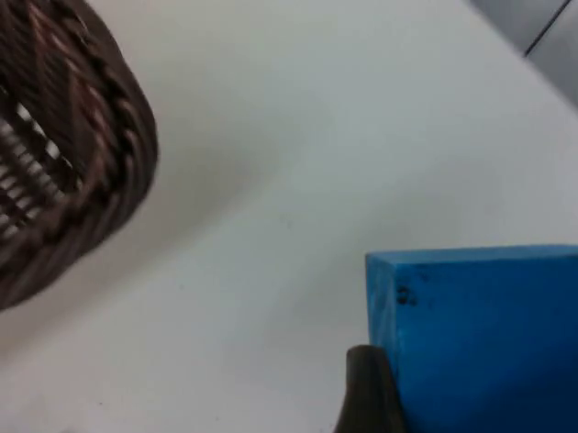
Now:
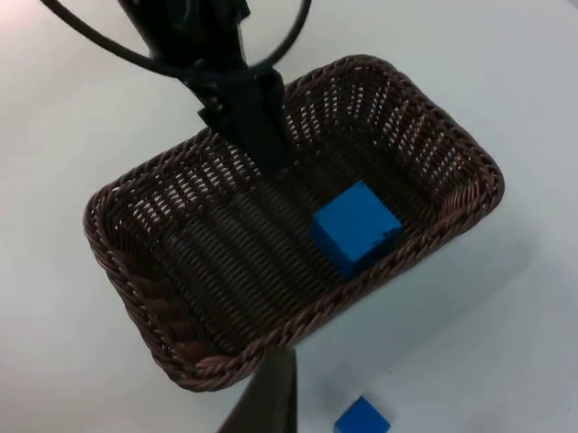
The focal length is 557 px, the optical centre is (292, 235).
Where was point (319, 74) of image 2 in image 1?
out of view
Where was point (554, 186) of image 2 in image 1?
[333, 138]
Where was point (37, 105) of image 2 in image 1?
out of view
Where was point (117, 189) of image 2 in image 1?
out of view
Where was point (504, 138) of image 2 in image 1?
[276, 75]
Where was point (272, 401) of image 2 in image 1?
on the gripper
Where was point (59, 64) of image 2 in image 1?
out of view
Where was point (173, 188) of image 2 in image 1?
out of view
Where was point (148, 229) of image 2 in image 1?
out of view
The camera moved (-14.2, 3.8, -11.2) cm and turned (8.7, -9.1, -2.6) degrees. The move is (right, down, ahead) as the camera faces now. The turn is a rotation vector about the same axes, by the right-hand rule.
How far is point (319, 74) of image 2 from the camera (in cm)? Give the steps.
Match in image 1: out of view, so can't triangulate
Estimated depth ≈ 48.8 cm
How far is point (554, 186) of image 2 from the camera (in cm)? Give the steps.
Match in image 1: (333, 138)
Lens distortion: small
Corrected for the turn = (333, 138) rotated by (-8.7, 9.1, 2.6) degrees = (425, 226)
Shift in x = 425 - 554 = -129 px
Pixels from centre = 425 - 292 = 133 px
Depth = (focal length * move right - pixels from centre * move ahead) / shift = (557 * (-14.2) - 133 * (-11.2)) / (-129) = (-7909.4 - (-1489.6)) / (-129) = -6419.8 / (-129) = 49.8 cm
